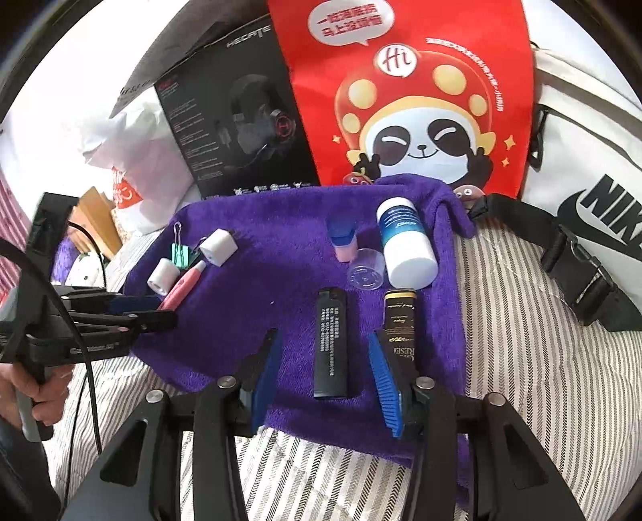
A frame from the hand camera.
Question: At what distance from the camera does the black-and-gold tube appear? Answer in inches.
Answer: Approximately 5.9 inches

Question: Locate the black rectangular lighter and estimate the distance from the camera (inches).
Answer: (330,341), 5.9 inches

